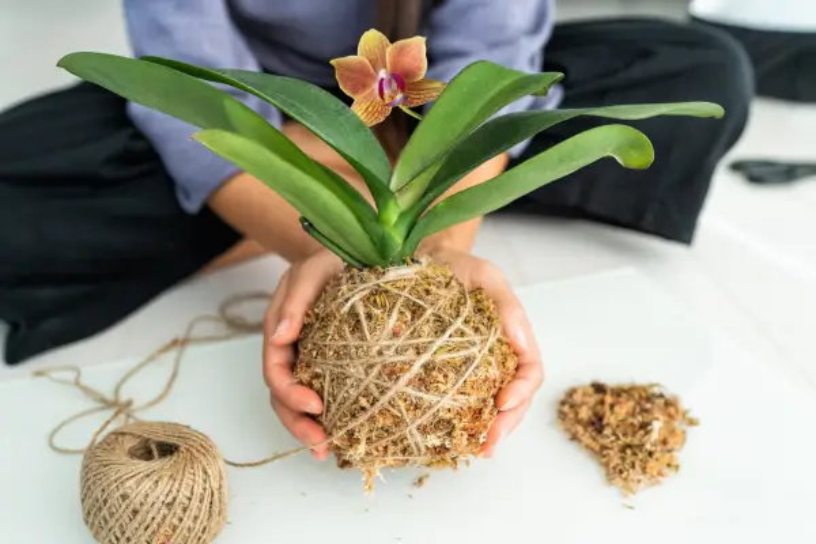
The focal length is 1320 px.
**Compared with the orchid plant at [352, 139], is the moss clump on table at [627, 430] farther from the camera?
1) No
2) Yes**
2

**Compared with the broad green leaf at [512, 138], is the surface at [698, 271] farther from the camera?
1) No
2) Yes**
2

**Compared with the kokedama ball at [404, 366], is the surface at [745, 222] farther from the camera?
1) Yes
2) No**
1

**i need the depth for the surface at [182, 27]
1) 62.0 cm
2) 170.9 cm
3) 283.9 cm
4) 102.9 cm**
4

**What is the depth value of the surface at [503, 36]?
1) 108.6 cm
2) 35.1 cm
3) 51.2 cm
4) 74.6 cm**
1

